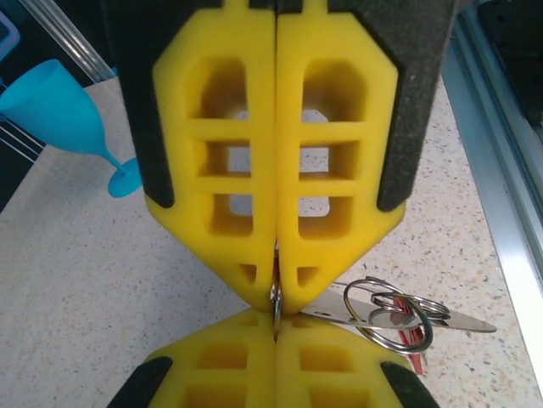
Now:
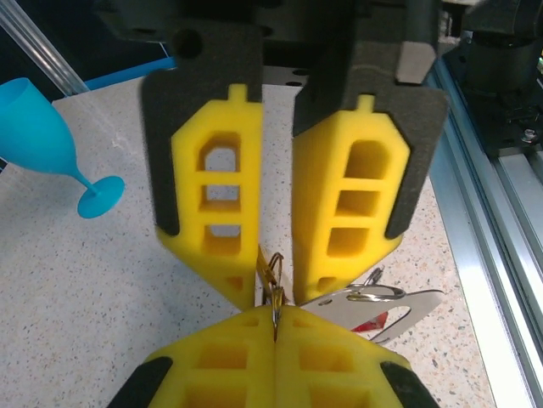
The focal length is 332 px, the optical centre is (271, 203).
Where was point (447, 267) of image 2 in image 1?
[482, 237]
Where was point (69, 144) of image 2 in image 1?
[98, 124]
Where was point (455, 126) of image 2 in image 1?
[491, 91]
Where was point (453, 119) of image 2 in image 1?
[489, 84]
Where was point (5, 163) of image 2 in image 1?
[41, 148]
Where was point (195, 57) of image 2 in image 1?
moved
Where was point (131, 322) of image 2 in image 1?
[161, 294]
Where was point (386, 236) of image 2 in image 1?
moved
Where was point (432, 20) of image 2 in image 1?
moved
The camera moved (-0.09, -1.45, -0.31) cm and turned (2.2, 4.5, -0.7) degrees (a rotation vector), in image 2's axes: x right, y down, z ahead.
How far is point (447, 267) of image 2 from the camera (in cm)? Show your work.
In image 1: (482, 237)
Lens distortion: small
Without the rotation = (482, 237) rotated by (-2.2, -4.5, 0.7) degrees = (447, 250)
Disparity in y = 250 − 267 = -17 px
Pixels from centre = 250 − 203 = 47 px
Depth = (focal length × move down − pixels from centre × move ahead) ÷ disparity = (332 × (-1.45) − 47 × (-0.31)) ÷ (-17) = (-481.4 − (-14.57)) ÷ (-17) = -466.83 ÷ (-17) = 27.5 cm
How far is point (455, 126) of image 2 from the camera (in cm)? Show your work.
In image 1: (491, 91)
Lens distortion: small
Without the rotation = (491, 91) rotated by (-2.2, -4.5, 0.7) degrees = (454, 112)
Disparity in y = 112 − 126 = -14 px
Pixels from centre = 112 − 203 = -91 px
Depth = (focal length × move down − pixels from centre × move ahead) ÷ disparity = (332 × (-1.45) − (-91) × (-0.31)) ÷ (-14) = (-481.4 − 28.21) ÷ (-14) = -509.61 ÷ (-14) = 36.4 cm
